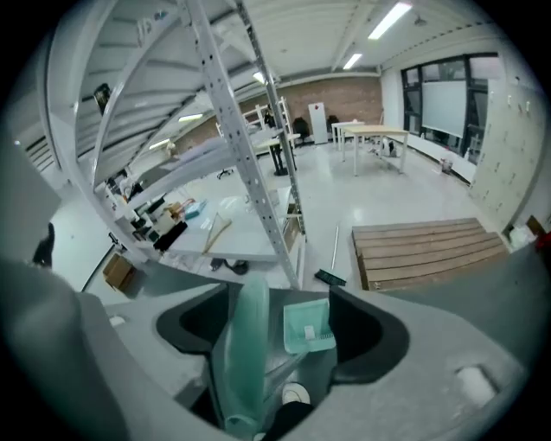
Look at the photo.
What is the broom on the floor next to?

The broom is next to the wooden slatted platform.

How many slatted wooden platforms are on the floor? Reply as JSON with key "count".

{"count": 1}

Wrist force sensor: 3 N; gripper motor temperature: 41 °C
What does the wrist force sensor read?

The wrist force sensor reads 3 N.

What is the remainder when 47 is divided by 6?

The remainder is 5.

Is the spot at pixel x=211, y=220 or is the spot at pixel x=397, y=204 the farther one from the camera? Answer in a sentence.

That would be the spot at pixel x=397, y=204.

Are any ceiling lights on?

Yes, several ceiling lights are on.

Compute the depth of the desk at x=372, y=131 in camera coordinates. Tell me briefly.

1.49 meters.

